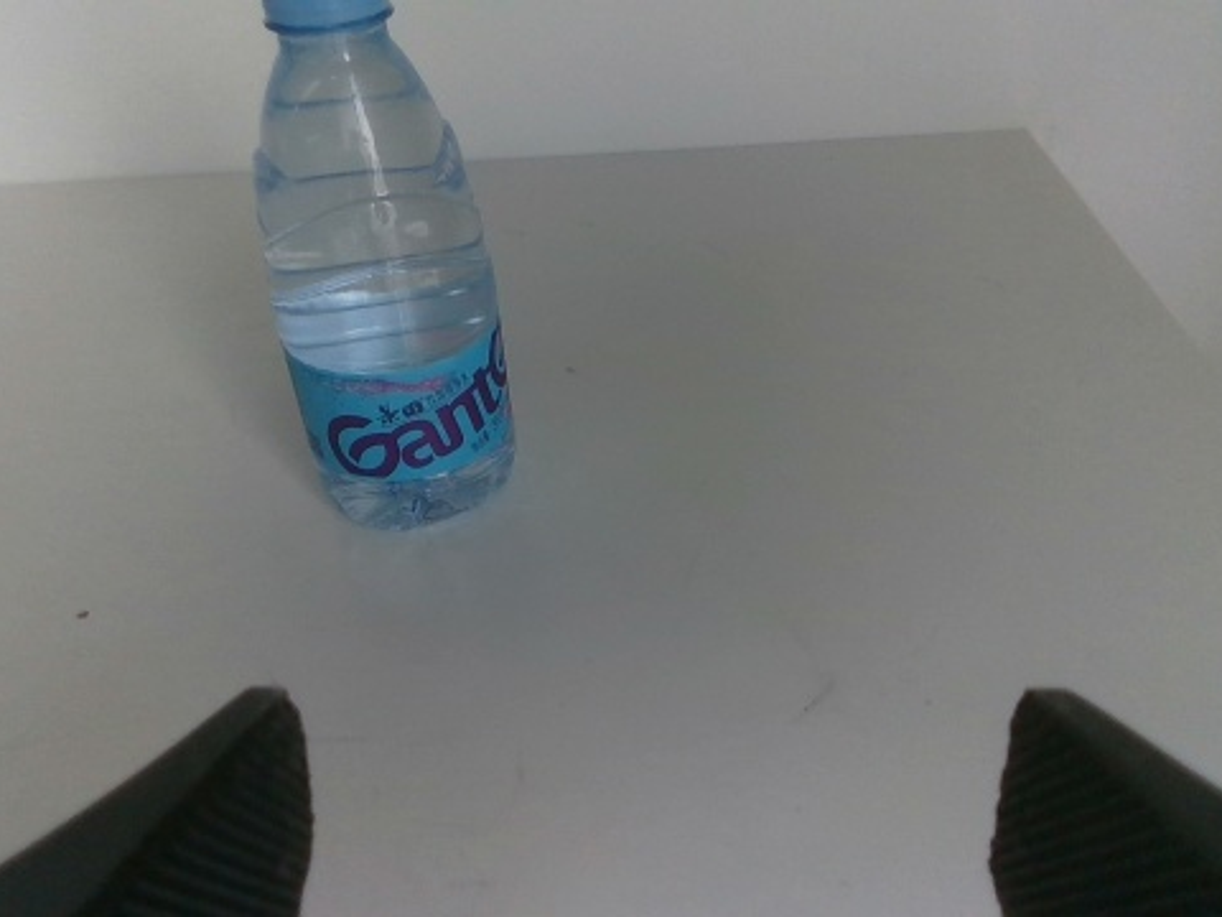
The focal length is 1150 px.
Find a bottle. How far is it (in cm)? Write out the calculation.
Pixel: (367, 212)
Edge pixels: (271, 275), (481, 240)
Apparent size = sqrt((481 - 271)^2 + (275 - 240)^2) = 213 px
Actual size: about 6.0 cm
Distance = focal length * actual size / apparent size = 1150 * 6.0 / 213 = 32.4 cm
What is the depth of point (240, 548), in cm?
36.4
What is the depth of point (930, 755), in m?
0.279
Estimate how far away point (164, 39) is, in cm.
59.5
